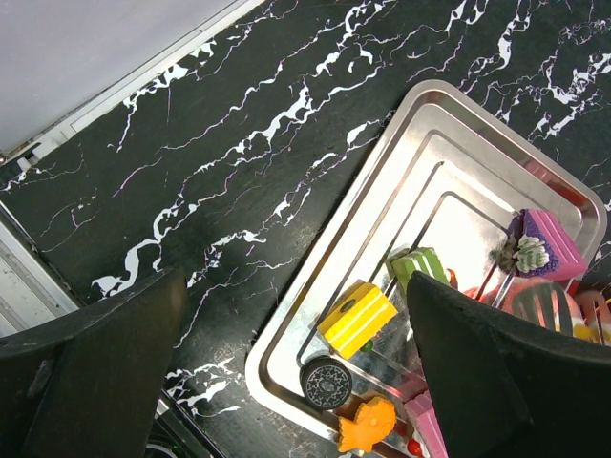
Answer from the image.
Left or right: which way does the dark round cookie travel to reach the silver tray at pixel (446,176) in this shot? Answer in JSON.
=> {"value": "right"}
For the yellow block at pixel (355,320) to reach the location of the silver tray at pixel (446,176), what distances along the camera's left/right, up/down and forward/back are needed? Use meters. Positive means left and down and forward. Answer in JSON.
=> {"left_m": -0.097, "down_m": -0.131, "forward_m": 0.047}
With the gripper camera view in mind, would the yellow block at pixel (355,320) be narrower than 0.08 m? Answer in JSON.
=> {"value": true}
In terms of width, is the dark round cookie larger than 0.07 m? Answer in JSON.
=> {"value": false}
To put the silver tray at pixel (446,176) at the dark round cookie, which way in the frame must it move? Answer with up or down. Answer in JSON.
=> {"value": "down"}
